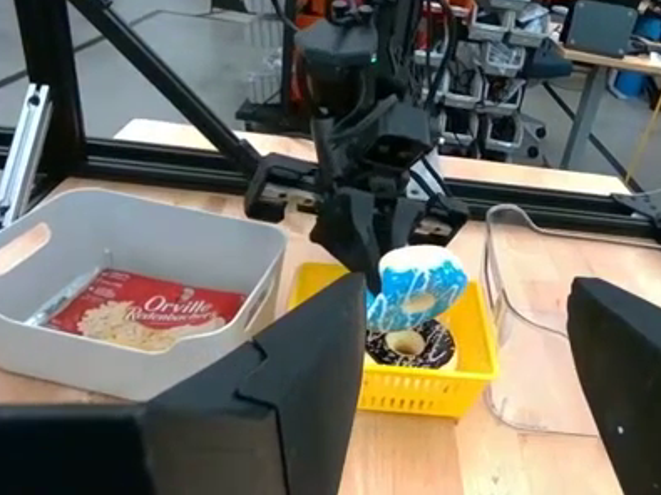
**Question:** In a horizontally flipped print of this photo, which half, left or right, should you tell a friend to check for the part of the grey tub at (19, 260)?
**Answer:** right

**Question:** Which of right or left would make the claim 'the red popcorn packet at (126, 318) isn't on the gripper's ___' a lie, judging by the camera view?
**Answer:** left

